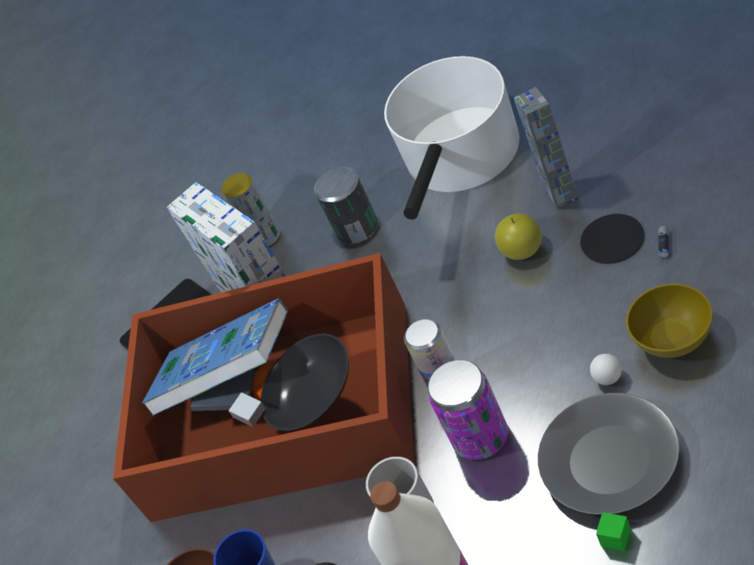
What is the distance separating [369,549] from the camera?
1.810 meters

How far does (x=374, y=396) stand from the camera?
6.470 ft

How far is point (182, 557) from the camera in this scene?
1862 millimetres

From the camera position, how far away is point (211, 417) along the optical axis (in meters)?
2.046

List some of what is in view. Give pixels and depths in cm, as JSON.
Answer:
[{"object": "coaster", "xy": [612, 238], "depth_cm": 201.8}, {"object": "block", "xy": [613, 531], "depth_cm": 167.6}]

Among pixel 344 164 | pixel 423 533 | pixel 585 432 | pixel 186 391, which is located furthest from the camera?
pixel 344 164

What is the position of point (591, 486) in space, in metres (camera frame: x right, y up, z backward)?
(0.279, -0.266, -1.759)

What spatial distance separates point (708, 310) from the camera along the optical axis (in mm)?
1835

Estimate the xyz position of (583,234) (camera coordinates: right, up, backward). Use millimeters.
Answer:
(312, 73, -2042)

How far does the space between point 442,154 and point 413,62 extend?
37.1 centimetres

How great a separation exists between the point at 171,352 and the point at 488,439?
0.546 meters

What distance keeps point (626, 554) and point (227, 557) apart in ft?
1.710

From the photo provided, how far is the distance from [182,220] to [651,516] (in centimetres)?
82.4

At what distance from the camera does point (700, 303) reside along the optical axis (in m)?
1.857

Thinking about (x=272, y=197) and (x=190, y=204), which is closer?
(x=190, y=204)

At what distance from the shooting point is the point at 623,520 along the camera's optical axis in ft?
5.518

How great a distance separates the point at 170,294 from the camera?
88.24 inches
